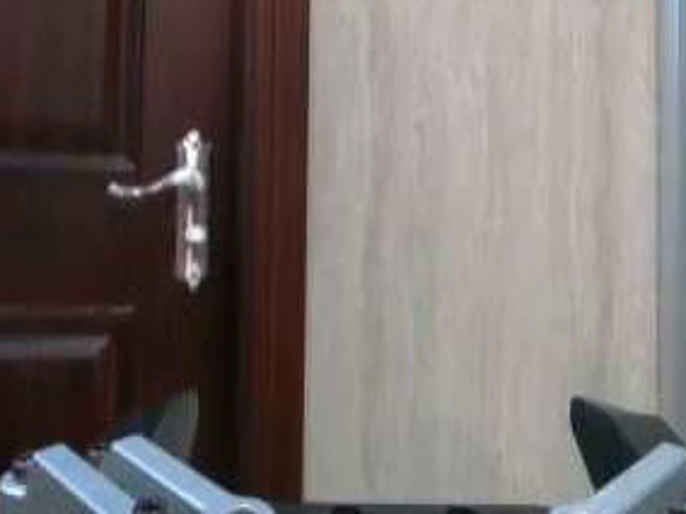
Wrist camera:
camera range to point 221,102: 38.3 inches
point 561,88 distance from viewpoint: 39.6 inches
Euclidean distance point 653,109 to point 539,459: 14.9 inches
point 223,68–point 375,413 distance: 14.4 inches
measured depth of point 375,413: 36.9 inches
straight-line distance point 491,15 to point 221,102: 13.7 inches
